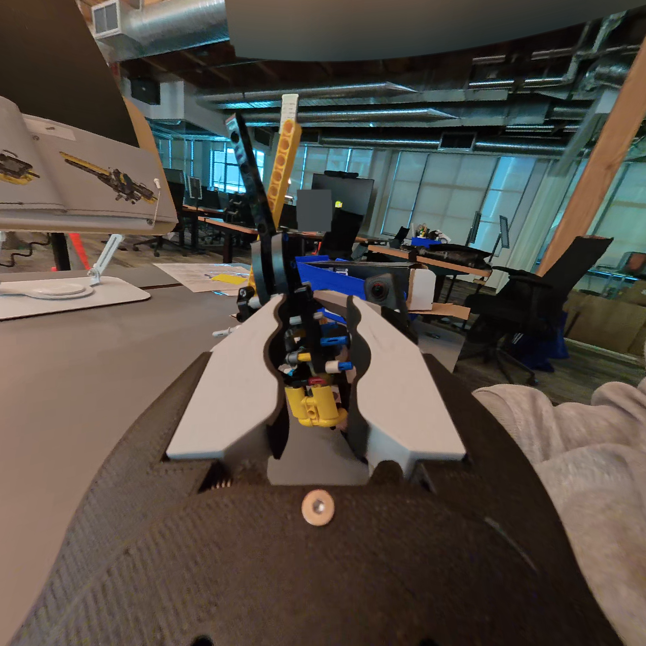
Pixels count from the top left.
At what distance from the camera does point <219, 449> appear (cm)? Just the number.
6.4
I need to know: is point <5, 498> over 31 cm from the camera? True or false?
False.
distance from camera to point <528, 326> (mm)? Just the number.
1819
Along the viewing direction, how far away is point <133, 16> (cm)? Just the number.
335.0
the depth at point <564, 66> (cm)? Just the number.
310.5
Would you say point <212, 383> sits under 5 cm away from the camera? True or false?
False.
